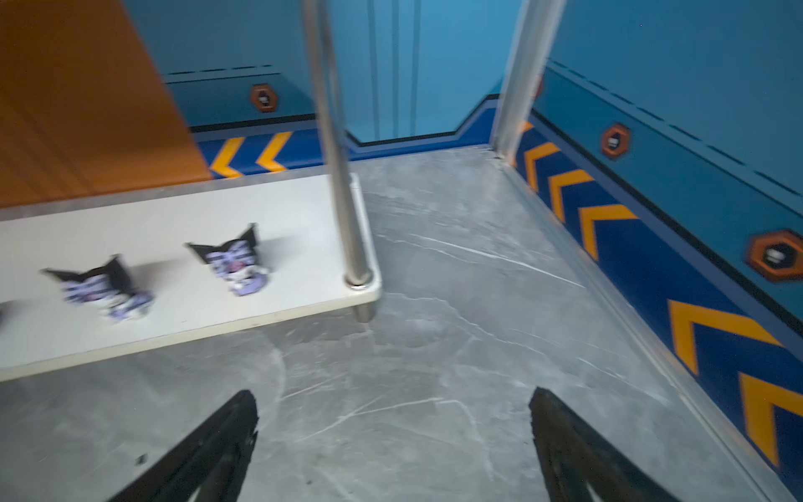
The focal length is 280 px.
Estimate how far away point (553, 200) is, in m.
0.50
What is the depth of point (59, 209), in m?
0.46
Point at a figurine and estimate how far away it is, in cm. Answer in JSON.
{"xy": [232, 258], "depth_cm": 23.1}
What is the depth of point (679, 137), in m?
0.31
